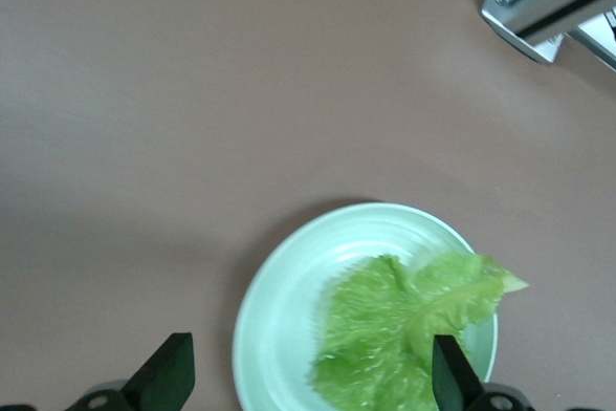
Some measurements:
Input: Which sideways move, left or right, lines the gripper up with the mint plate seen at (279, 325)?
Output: left
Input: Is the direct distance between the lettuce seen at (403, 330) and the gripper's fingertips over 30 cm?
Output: Nope.
